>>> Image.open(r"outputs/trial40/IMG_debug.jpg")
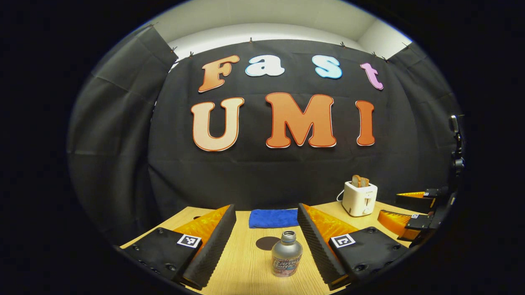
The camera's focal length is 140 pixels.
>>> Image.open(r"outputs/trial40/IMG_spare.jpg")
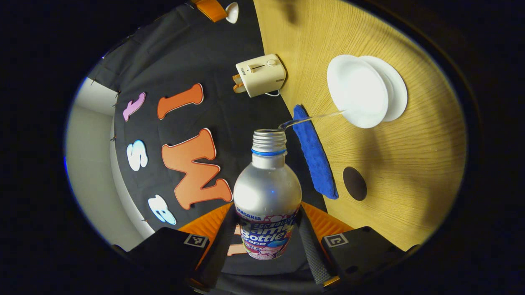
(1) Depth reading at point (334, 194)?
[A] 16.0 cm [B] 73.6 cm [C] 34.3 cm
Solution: C
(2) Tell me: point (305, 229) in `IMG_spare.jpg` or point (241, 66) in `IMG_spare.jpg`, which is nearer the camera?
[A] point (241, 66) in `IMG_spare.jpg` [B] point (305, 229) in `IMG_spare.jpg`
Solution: B
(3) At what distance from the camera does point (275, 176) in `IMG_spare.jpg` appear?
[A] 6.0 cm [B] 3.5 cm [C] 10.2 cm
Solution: C
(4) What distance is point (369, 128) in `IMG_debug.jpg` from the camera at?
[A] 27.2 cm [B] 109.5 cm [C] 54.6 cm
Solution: C
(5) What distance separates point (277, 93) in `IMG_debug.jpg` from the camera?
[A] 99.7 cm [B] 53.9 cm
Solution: B
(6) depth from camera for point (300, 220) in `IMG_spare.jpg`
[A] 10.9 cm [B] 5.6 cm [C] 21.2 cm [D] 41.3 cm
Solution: A
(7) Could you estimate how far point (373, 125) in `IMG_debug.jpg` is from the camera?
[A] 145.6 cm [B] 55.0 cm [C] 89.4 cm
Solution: B
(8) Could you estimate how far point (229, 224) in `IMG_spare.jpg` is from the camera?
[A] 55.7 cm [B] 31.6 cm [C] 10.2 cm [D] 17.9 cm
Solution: C
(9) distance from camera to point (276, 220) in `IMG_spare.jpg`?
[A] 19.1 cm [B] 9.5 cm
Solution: B
